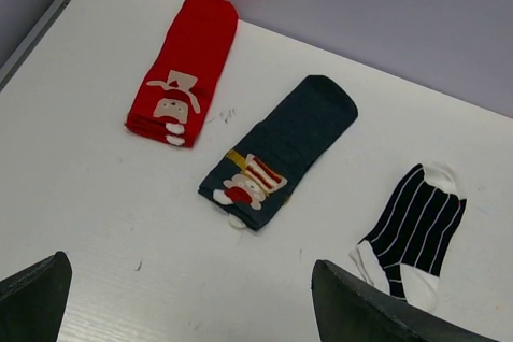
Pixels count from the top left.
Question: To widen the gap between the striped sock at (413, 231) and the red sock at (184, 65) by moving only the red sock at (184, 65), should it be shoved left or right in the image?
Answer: left

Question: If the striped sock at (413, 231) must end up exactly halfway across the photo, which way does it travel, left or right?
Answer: left

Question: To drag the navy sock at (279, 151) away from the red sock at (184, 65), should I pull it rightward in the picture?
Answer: yes

